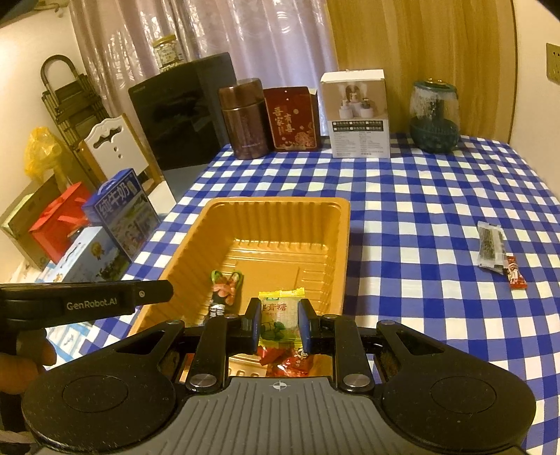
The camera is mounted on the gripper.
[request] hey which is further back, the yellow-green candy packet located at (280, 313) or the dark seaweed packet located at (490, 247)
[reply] the dark seaweed packet
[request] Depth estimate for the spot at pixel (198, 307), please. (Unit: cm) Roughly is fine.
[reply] 33 centimetres
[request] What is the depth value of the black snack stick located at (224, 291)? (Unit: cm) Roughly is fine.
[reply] 31 centimetres
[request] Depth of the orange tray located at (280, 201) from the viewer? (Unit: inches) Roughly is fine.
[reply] 14 inches
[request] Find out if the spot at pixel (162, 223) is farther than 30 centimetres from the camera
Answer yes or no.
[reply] yes
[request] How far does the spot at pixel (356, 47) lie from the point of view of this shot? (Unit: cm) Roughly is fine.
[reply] 47 centimetres
